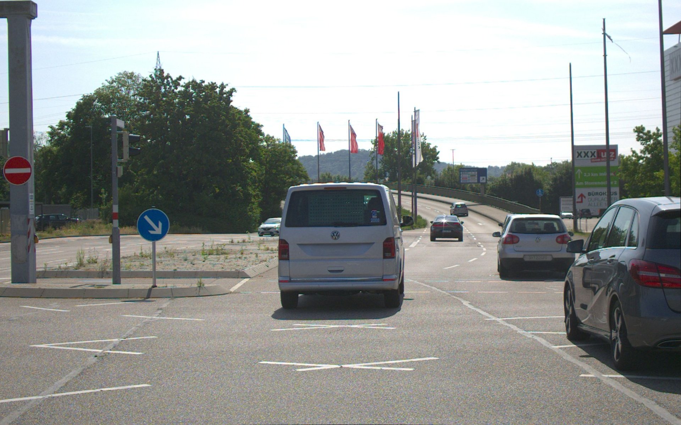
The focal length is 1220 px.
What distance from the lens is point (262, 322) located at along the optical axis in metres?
16.3

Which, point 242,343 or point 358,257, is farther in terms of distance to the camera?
point 358,257

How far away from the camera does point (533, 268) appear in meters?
27.2

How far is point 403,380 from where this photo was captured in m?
10.4

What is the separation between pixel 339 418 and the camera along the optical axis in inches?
338

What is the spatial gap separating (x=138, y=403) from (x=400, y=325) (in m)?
6.55

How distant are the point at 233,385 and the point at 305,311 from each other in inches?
320

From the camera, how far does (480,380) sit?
10.3 m

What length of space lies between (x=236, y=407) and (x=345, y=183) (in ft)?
30.4

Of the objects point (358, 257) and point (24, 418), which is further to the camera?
point (358, 257)

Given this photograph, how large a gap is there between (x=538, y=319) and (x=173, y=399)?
792cm

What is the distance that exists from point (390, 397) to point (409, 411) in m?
0.60

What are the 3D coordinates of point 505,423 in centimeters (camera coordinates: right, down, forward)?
(115, 146, 830)

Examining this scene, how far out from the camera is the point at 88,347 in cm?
1307

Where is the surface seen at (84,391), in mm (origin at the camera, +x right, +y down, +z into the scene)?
(-2082, 1490, 9955)

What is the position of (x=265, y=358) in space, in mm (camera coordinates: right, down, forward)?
(-726, 1492, 12085)

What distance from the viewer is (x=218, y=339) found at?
13.8 m

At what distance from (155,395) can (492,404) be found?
105 inches

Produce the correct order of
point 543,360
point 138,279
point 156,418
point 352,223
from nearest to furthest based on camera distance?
point 156,418
point 543,360
point 352,223
point 138,279

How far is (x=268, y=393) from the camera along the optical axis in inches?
384

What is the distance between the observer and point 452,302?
64.7 ft

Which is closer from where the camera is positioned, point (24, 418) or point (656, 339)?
point (24, 418)

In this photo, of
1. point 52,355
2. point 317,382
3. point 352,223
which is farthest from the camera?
point 352,223
